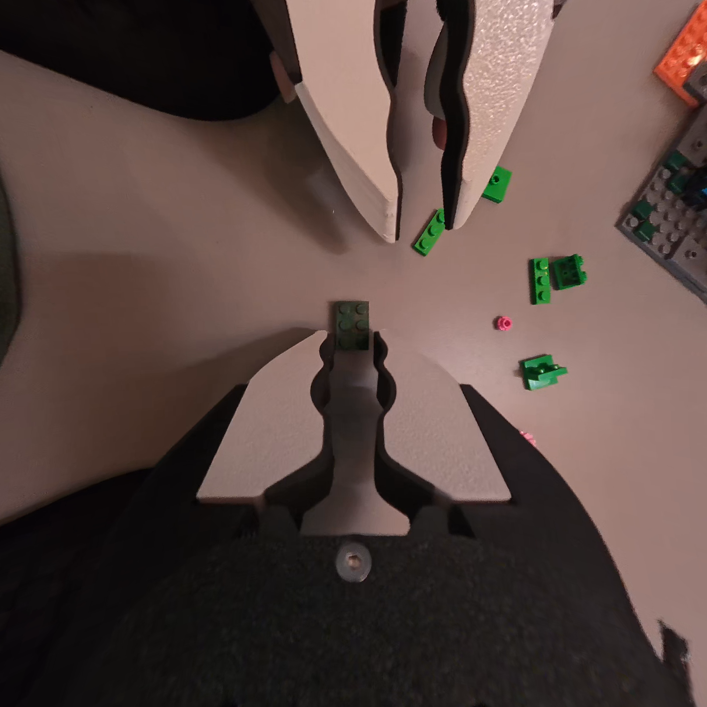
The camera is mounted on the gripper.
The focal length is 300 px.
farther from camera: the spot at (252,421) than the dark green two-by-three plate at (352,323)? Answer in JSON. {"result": false}
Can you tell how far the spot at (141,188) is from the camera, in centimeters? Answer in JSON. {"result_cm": 13.8}
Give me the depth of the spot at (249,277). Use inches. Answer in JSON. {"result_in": 5.7}
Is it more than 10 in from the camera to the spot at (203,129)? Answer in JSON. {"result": false}
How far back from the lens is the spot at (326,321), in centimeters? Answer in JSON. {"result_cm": 14.9}
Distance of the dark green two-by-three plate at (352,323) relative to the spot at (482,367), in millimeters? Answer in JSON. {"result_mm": 74}
